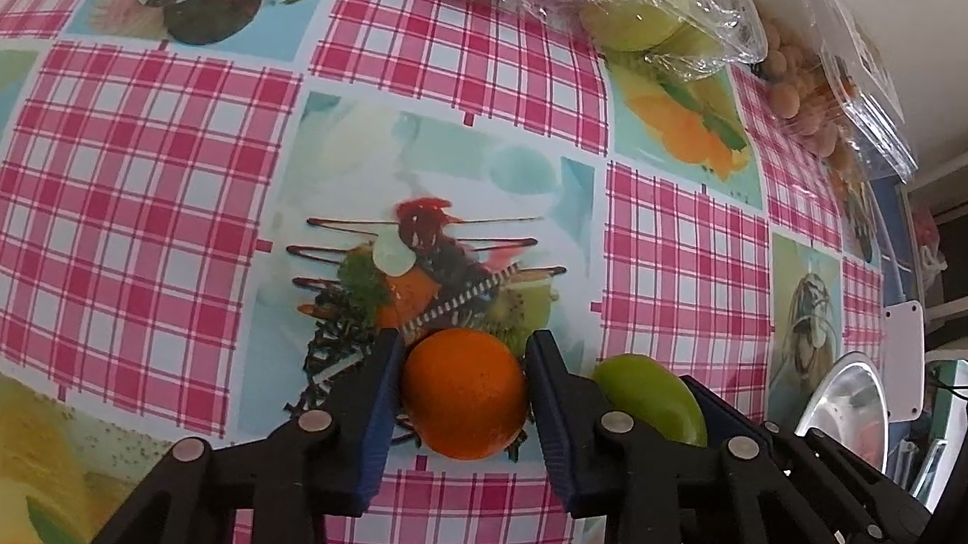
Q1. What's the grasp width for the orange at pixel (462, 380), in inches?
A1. 1.3in

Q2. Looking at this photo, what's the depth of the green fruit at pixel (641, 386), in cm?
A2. 12.5cm

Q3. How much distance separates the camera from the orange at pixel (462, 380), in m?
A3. 0.102m

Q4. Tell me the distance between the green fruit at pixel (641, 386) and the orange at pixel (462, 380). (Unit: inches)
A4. 2.5in

